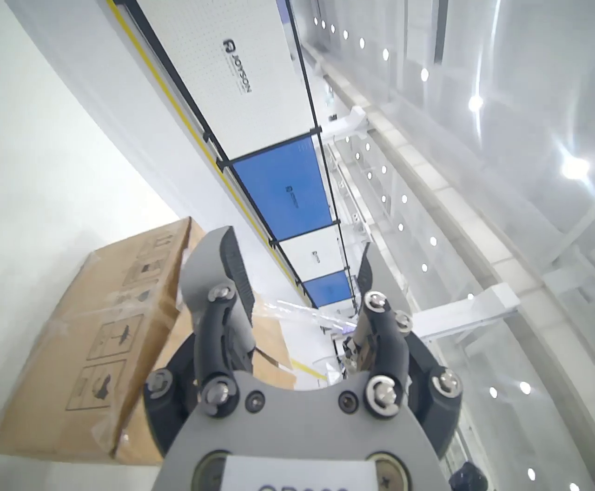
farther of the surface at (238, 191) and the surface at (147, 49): the surface at (238, 191)
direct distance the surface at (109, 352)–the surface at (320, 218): 3.16 metres
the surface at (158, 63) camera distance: 1.69 metres
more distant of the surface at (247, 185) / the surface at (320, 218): the surface at (320, 218)
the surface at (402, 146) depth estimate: 8.11 metres
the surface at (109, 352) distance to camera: 0.17 metres
